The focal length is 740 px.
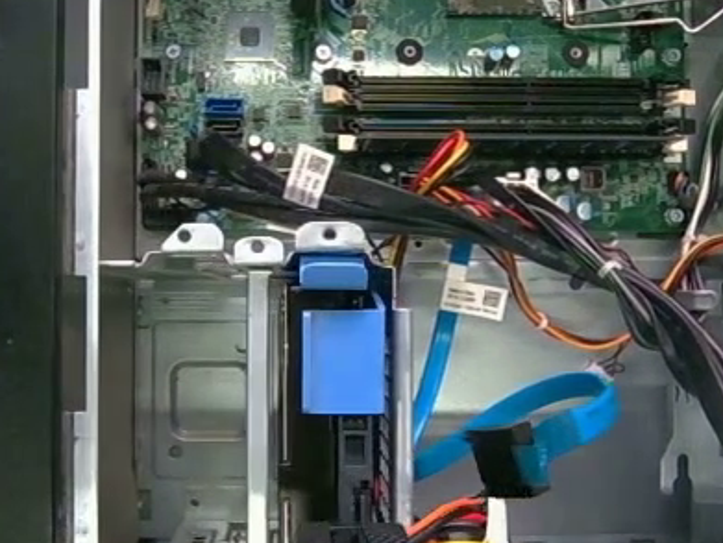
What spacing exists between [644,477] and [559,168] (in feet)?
0.492

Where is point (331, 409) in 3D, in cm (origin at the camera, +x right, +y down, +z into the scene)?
(-0.8, 3.4, 18.4)

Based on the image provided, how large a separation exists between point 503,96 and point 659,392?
0.512 feet

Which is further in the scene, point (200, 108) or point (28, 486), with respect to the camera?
point (200, 108)

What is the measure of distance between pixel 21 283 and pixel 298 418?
0.075m

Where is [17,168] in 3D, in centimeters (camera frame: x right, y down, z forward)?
(-7.8, -2.3, 16.1)

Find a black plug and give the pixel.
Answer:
(516,468)

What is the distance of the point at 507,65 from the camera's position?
0.334 metres

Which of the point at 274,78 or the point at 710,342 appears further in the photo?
the point at 274,78

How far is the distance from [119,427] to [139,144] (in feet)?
0.400

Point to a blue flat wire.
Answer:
(577,418)

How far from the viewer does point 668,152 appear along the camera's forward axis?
0.327m

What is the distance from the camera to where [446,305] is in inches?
11.46

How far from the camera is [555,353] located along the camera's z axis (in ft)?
1.144

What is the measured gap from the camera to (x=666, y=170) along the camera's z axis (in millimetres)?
341

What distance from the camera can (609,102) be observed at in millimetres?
332

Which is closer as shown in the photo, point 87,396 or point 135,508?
point 87,396

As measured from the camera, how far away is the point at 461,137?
0.894 ft

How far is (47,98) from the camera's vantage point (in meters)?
0.162
